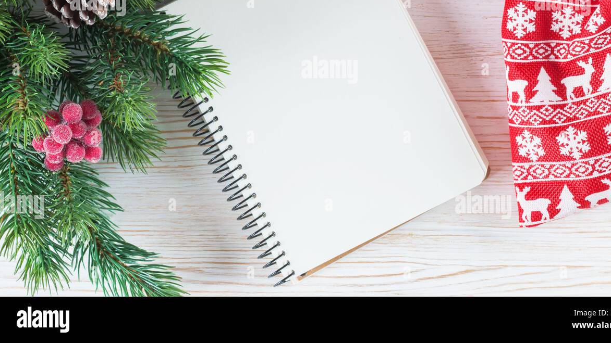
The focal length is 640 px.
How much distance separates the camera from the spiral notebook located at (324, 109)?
Around 478 mm
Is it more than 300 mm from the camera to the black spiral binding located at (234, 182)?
Yes
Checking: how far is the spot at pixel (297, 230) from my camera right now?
Around 476 mm
